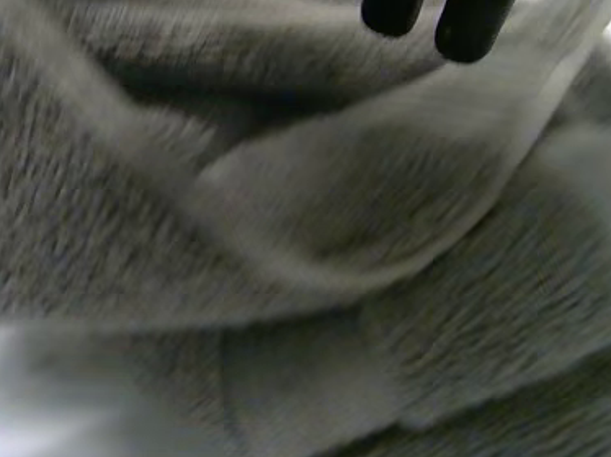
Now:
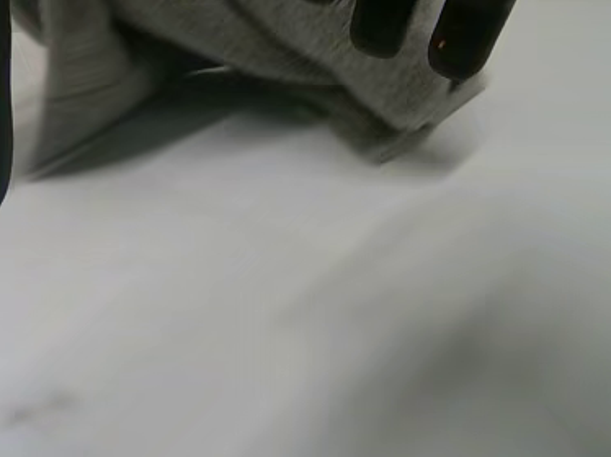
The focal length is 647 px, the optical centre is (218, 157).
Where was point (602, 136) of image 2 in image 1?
out of view
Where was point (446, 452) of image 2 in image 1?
out of view
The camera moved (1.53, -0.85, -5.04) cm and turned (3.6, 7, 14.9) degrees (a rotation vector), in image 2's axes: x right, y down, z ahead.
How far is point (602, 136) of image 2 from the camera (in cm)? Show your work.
In image 1: out of view, so can't triangulate
Estimated depth ≈ 32.9 cm
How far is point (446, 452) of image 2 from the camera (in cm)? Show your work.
In image 1: out of view, so can't triangulate
Estimated depth ≈ 19.7 cm
